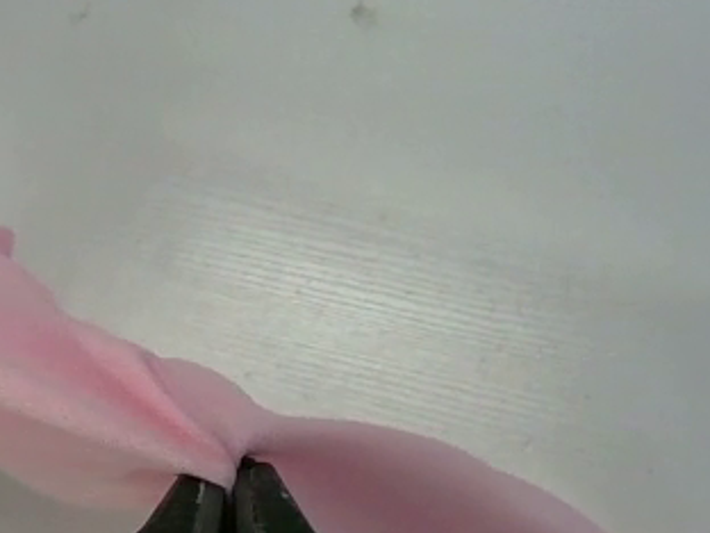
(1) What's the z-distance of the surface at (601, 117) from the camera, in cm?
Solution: 49.1 centimeters.
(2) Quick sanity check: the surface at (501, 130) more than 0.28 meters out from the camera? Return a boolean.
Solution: True
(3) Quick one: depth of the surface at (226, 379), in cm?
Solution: 46.4 centimeters.
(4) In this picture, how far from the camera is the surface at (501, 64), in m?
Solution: 0.516 meters.
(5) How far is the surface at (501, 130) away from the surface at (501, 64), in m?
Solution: 0.041 meters.
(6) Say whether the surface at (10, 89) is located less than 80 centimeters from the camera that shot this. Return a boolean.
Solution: True
